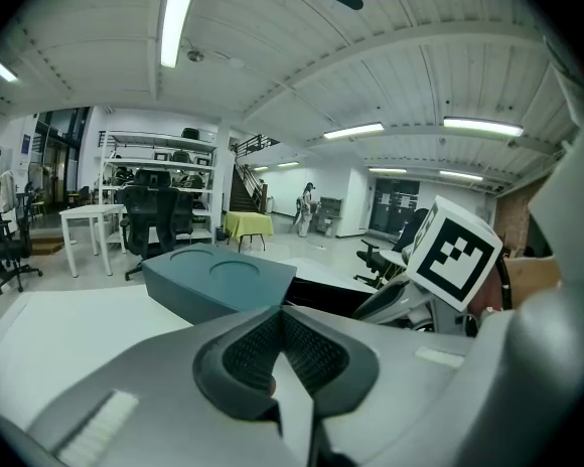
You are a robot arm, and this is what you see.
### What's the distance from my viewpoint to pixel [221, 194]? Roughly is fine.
289 centimetres

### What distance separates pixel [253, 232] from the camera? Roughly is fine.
244 centimetres

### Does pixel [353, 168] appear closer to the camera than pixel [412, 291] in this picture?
No

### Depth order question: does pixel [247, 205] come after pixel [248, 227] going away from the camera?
Yes

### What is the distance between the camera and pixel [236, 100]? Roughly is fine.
224 centimetres

